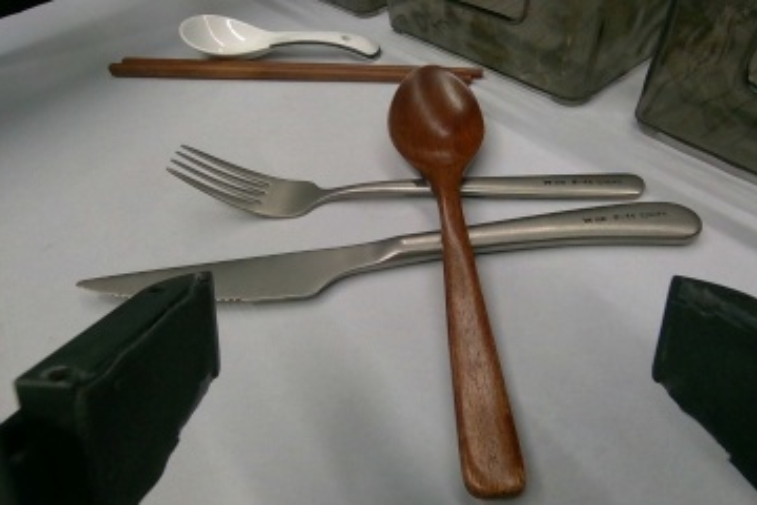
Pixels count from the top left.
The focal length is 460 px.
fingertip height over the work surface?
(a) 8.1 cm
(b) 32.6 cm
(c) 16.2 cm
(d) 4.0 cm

(d)

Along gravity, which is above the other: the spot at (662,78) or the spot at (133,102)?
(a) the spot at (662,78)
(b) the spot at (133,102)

(a)

